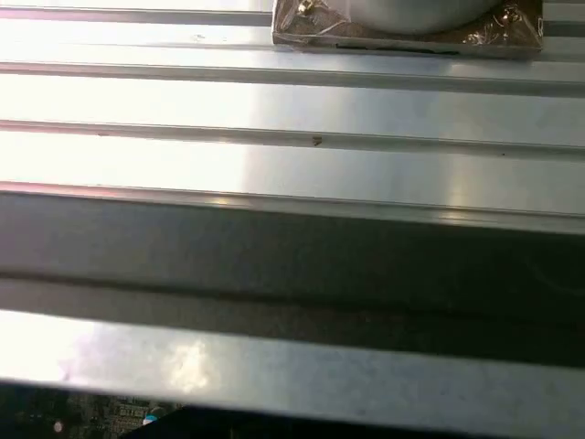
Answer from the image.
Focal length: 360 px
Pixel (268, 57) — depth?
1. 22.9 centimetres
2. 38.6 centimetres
1.
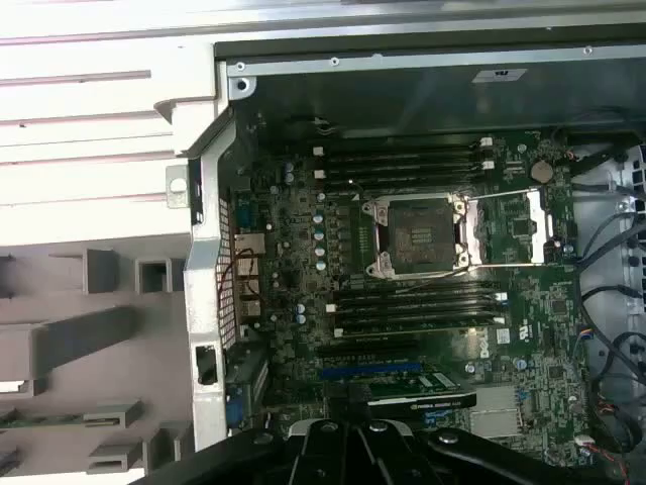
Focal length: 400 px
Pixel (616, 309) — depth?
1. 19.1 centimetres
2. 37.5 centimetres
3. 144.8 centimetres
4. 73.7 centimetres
2.
